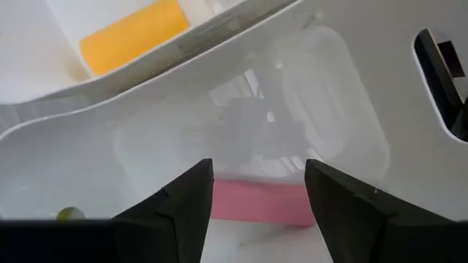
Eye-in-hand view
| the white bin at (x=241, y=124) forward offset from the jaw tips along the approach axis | 0.066 m |
